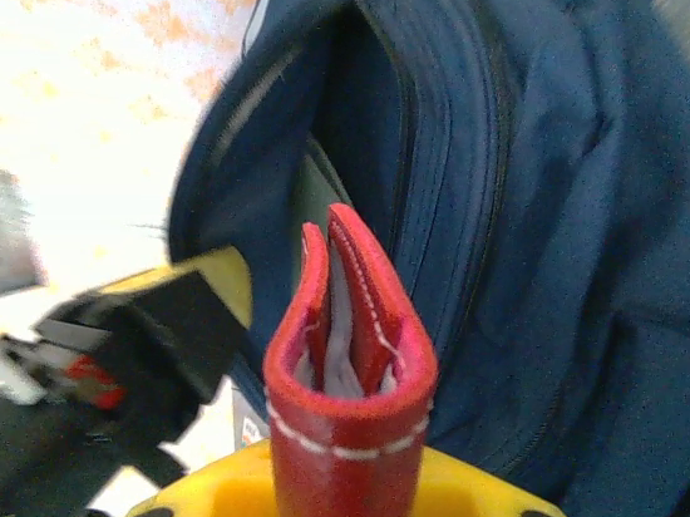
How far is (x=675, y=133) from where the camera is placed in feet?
0.578

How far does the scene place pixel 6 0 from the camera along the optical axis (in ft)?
1.591

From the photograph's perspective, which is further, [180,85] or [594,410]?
[180,85]

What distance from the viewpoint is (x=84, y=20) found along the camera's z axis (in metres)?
0.513

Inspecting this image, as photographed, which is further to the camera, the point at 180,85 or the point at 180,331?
the point at 180,85

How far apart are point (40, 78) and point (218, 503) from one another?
65.6 cm

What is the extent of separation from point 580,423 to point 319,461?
0.165 m

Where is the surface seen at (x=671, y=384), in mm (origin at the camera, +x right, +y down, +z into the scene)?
(108, 42, 159)

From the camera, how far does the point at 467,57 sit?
0.206 metres

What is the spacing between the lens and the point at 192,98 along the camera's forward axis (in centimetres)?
62.8

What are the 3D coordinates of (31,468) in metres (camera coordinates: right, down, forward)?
(-0.105, 0.070, 0.161)

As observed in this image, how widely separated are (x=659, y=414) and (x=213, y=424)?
0.754 m

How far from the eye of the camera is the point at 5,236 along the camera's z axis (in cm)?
15.6

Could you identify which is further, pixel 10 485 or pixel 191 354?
pixel 191 354

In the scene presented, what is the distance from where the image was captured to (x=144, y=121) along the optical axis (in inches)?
25.85

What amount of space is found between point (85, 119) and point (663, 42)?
0.653m

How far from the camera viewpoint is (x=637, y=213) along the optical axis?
0.175 m
